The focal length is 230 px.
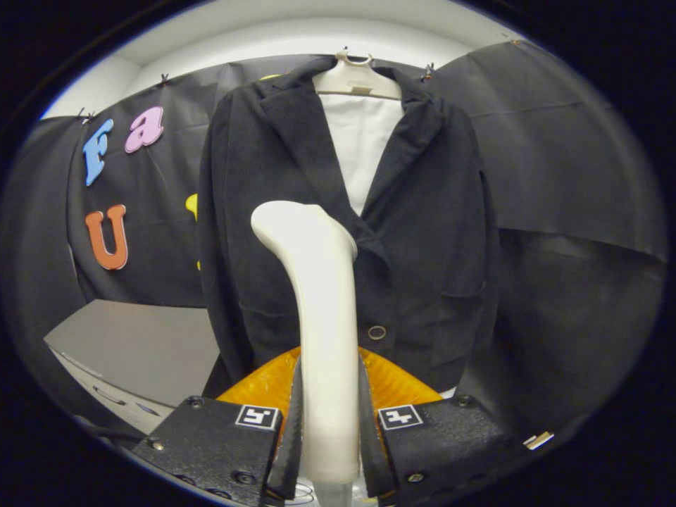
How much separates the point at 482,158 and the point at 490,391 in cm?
87.8

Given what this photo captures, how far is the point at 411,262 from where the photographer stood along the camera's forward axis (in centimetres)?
25.7

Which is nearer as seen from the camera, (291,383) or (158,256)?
(291,383)

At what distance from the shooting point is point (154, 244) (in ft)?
2.064

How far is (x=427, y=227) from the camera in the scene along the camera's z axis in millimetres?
254

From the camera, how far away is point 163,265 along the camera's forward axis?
0.656 meters

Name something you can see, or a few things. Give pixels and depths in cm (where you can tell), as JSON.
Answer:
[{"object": "dark jacket", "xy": [434, 232], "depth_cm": 25.7}, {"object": "garment steamer", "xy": [320, 310], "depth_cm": 11.6}, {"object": "hanger", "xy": [357, 79]}]

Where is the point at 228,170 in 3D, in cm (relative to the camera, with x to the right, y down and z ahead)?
(-12.1, -10.7, 21.5)

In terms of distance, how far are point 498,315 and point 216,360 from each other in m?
0.739

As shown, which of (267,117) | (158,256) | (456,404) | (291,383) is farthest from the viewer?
(158,256)

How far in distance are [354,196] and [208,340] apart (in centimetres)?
38.3

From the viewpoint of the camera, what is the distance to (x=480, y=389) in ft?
1.905

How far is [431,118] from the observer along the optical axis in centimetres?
22.9

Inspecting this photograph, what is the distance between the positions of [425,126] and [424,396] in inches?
12.12

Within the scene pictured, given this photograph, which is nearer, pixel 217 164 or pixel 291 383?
pixel 291 383

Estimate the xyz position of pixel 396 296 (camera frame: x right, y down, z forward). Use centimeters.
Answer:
(7.1, 5.9, 26.4)

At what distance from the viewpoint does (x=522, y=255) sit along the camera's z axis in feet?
1.433

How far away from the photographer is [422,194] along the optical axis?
0.808ft
